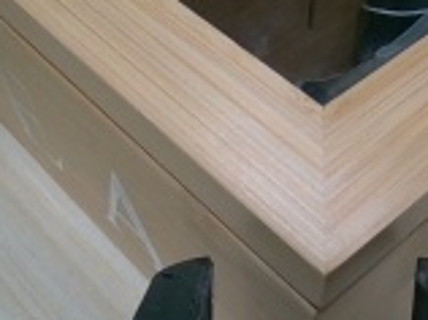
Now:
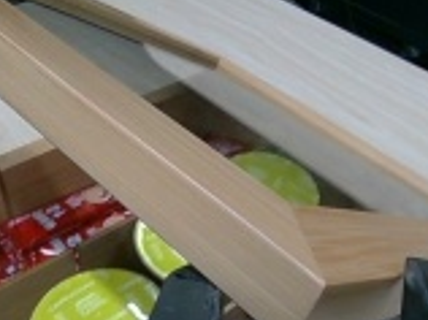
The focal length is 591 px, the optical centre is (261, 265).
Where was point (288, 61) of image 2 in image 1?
out of view
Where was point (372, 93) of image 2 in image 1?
out of view
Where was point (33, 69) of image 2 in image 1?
out of view
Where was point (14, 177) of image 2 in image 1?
out of view
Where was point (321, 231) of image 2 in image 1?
moved
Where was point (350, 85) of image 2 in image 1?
out of view
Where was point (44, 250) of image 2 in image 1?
out of view
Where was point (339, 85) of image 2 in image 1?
out of view
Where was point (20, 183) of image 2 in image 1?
out of view
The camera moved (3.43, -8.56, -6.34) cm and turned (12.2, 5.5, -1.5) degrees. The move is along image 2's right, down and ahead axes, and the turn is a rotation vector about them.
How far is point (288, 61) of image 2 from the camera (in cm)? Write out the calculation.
In image 1: out of view, so can't triangulate
Estimated depth ≈ 54.4 cm
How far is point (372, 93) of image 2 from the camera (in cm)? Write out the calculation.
In image 1: out of view, so can't triangulate
Estimated depth ≈ 51.9 cm
